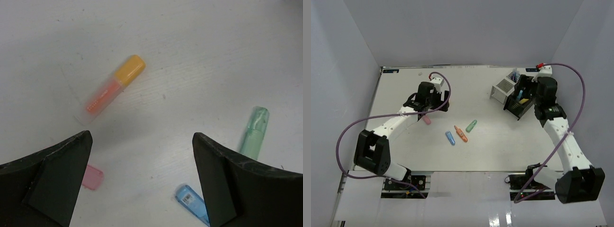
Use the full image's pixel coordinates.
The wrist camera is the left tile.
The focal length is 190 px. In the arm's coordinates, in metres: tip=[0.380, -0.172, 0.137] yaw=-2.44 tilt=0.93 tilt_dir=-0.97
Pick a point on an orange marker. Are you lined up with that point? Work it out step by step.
Orange marker: at (114, 89)
Where the gripper would land if it went straight down: (133, 130)
Gap right in the picture: about -0.026 m
Gap up in the picture: about 0.055 m
Picture right, in the arm's axes = (cos(yaw), sin(yaw)) = (cos(-2.44), sin(-2.44)) = (-0.764, -0.645)
Picture up, in the arm's axes = (-sin(yaw), cos(yaw)) = (0.645, -0.764)
Move = gap right * picture right + gap up * picture up = -0.026 * (-0.764, -0.645) + 0.055 * (0.645, -0.764) = (0.055, -0.025) m
New position = tip + move = (0.380, -0.172) + (0.055, -0.025) = (0.435, -0.197) m
Length of the move = sqrt(0.055^2 + (-0.025)^2) = 0.060 m
Lined up (within 0.02 m)? 0.060 >= 0.02, so no
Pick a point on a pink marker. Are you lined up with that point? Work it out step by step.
Pink marker: at (93, 177)
Where the gripper would land if it went straight down: (133, 130)
Gap right in the picture: about -0.055 m
Gap up in the picture: about -0.064 m
Picture right, in the arm's axes = (cos(yaw), sin(yaw)) = (cos(-2.44), sin(-2.44)) = (-0.764, -0.645)
Picture up, in the arm's axes = (-sin(yaw), cos(yaw)) = (0.645, -0.764)
Move = gap right * picture right + gap up * picture up = -0.055 * (-0.764, -0.645) + (-0.064) * (0.645, -0.764) = (0.001, 0.084) m
New position = tip + move = (0.380, -0.172) + (0.001, 0.084) = (0.381, -0.088) m
Length of the move = sqrt(0.001^2 + 0.084^2) = 0.084 m
Lined up (within 0.02 m)? 0.084 >= 0.02, so no
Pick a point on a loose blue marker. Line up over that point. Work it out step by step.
Loose blue marker: at (191, 203)
Where the gripper would land if it went straight down: (133, 130)
Gap right in the picture: about 0.082 m
Gap up in the picture: about -0.105 m
Picture right, in the arm's axes = (cos(yaw), sin(yaw)) = (cos(-2.44), sin(-2.44)) = (-0.764, -0.645)
Picture up, in the arm's axes = (-sin(yaw), cos(yaw)) = (0.645, -0.764)
Move = gap right * picture right + gap up * picture up = 0.082 * (-0.764, -0.645) + (-0.105) * (0.645, -0.764) = (-0.130, 0.027) m
New position = tip + move = (0.380, -0.172) + (-0.130, 0.027) = (0.250, -0.145) m
Length of the move = sqrt((-0.130)^2 + 0.027^2) = 0.133 m
Lined up to begin with (within 0.02 m)? 0.133 >= 0.02, so no
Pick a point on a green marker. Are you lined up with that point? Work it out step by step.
Green marker: at (255, 133)
Where the gripper would land if it went straight down: (133, 130)
Gap right in the picture: about 0.180 m
Gap up in the picture: about -0.005 m
Picture right, in the arm's axes = (cos(yaw), sin(yaw)) = (cos(-2.44), sin(-2.44)) = (-0.764, -0.645)
Picture up, in the arm's axes = (-sin(yaw), cos(yaw)) = (0.645, -0.764)
Move = gap right * picture right + gap up * picture up = 0.180 * (-0.764, -0.645) + (-0.005) * (0.645, -0.764) = (-0.141, -0.112) m
New position = tip + move = (0.380, -0.172) + (-0.141, -0.112) = (0.239, -0.284) m
Length of the move = sqrt((-0.141)^2 + (-0.112)^2) = 0.180 m
Lined up (within 0.02 m)? 0.180 >= 0.02, so no
